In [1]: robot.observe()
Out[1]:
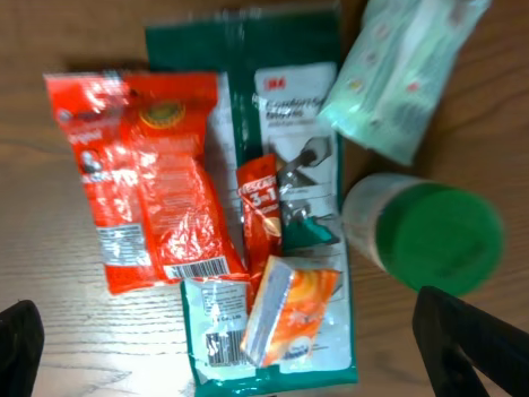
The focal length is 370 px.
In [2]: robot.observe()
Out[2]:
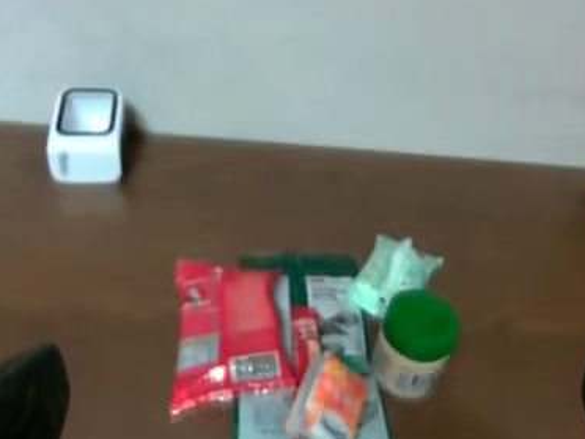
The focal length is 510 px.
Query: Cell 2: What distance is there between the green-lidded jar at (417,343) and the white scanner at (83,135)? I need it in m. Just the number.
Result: 0.49
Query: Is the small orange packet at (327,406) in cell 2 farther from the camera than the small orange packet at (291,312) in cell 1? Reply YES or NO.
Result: YES
